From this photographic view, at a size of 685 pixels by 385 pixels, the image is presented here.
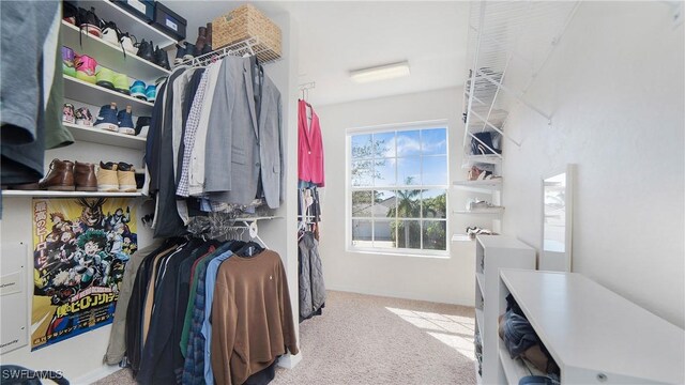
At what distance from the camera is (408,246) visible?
357cm

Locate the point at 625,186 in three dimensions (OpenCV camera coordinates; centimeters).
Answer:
(86, -2, 85)

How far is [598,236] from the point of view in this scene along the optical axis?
3.24 feet

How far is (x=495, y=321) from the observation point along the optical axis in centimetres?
142

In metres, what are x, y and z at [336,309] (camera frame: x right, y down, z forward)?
(-0.06, 1.26, 3.02)

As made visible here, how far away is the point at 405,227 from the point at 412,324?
1250 mm

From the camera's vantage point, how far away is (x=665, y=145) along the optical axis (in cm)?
70

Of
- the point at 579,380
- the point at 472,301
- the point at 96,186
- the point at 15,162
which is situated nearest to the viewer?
the point at 579,380

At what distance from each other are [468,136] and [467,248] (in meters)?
1.26

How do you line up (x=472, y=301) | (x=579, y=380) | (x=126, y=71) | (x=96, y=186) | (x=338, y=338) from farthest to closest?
(x=472, y=301) → (x=338, y=338) → (x=126, y=71) → (x=96, y=186) → (x=579, y=380)

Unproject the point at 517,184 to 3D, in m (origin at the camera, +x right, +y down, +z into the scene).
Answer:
(1.26, -0.06, 2.02)

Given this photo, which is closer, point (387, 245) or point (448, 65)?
point (448, 65)

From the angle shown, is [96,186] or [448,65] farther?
[448,65]

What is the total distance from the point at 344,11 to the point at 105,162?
1.90 m

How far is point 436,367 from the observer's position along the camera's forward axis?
1948 mm

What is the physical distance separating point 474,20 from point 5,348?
2.87 meters

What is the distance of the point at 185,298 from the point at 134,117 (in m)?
1.35

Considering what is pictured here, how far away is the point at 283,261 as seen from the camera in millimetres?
1965

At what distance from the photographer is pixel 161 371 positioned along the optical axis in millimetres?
1540

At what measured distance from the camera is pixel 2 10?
0.48 meters

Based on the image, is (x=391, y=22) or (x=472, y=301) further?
(x=472, y=301)

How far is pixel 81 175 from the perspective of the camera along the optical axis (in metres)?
1.50

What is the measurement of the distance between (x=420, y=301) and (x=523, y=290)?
266 cm
